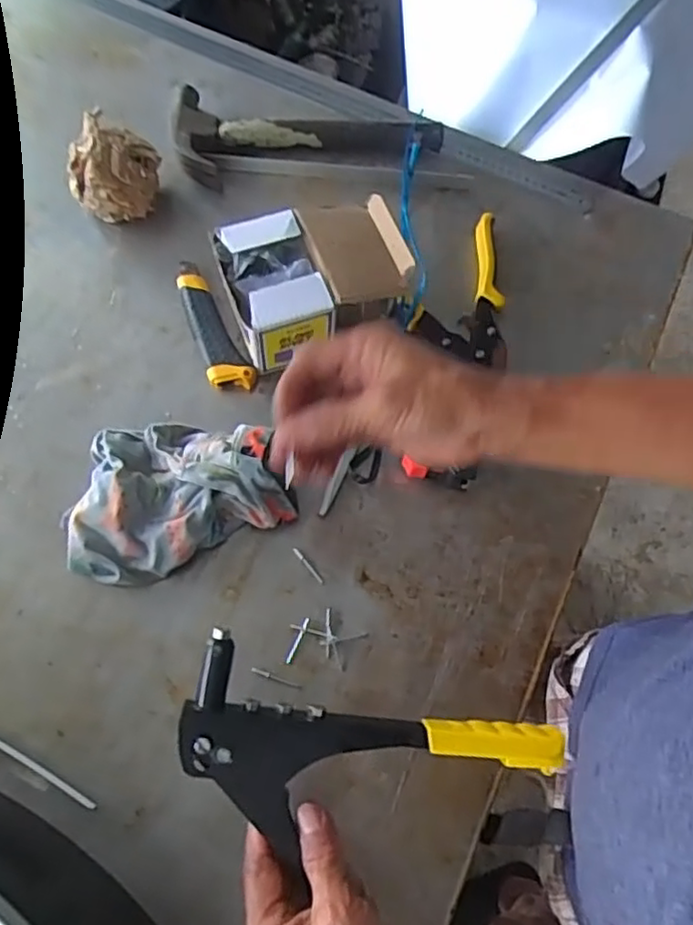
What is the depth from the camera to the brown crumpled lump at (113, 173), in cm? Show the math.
Edge pixels: (98, 108), (99, 219)
Actual size across the view ≈ 11.1 cm
Size in pixels = √((99 − 98)² + (219 − 108)²) = 111 px
Focal length ≈ 650 px
Depth = focal length × actual size / size in pixels = 650 × 11.1 / 111 = 65.0 cm
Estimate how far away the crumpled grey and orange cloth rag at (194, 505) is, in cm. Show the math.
Edge pixels: (63, 515), (297, 515)
Actual size across the view ≈ 19.9 cm
Size in pixels = 297 − 63 = 234 px
Depth = focal length × actual size / size in pixels = 650 × 19.9 / 234 = 55.3 cm
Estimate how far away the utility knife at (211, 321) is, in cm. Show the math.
Edge pixels: (181, 264), (252, 391)
Actual size across the view ≈ 14.0 cm
Size in pixels = √((252 − 181)² + (391 − 264)²) = 145 px
Depth = focal length × actual size / size in pixels = 650 × 14.0 / 145 = 62.8 cm
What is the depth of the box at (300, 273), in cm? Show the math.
Edge pixels: (229, 305), (404, 241)
Actual size across the view ≈ 17.4 cm
Size in pixels = √((404 − 229)² + (305 − 241)²) = 186 px
Depth = focal length × actual size / size in pixels = 650 × 17.4 / 186 = 60.8 cm
